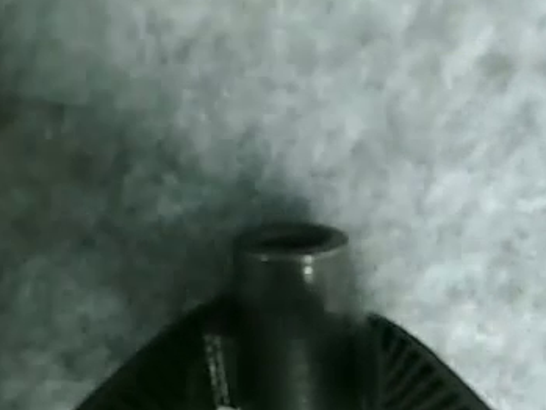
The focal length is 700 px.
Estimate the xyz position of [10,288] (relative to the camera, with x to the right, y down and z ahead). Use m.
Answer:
(-0.049, 0.016, 0.139)

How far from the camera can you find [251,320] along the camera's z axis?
117 mm

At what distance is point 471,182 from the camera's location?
138mm

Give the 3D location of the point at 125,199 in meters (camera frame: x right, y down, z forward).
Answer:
(-0.028, -0.001, 0.137)

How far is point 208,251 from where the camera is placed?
0.456 ft

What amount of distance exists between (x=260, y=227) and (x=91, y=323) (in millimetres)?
38

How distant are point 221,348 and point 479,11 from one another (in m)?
0.079

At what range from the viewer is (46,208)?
13.6cm

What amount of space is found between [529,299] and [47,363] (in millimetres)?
96

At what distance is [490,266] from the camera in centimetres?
14.0

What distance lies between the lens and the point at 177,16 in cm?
13.1

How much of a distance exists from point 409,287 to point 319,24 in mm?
55

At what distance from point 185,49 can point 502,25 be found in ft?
0.200

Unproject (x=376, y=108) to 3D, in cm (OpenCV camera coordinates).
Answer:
(2.0, -1.9, 13.5)

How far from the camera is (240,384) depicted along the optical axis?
0.396 ft

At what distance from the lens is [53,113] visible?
13.4 centimetres

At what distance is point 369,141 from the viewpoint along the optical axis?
0.136 meters

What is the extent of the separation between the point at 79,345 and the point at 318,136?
61mm
